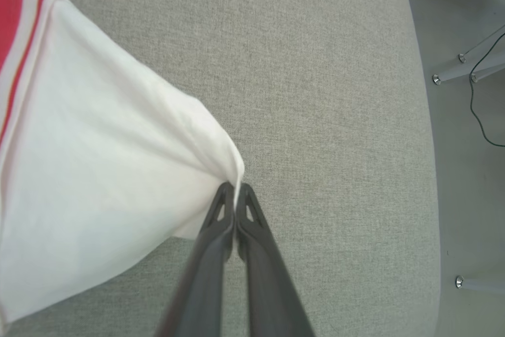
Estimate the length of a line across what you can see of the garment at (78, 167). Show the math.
Actual size ~ 15.5 cm
Edge pixels: (78, 11), (78, 292)
Size in the image = 292 - 11 = 281 px
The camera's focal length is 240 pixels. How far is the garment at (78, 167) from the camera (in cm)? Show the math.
Distance = focal length * actual size / size in the image = 240 * 15.5 / 281 = 13.2 cm
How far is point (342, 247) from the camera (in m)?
0.171
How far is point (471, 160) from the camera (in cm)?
79.6
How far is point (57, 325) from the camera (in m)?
0.119
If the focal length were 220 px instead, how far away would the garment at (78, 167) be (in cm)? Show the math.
Distance = focal length * actual size / size in the image = 220 * 15.5 / 281 = 12.1 cm
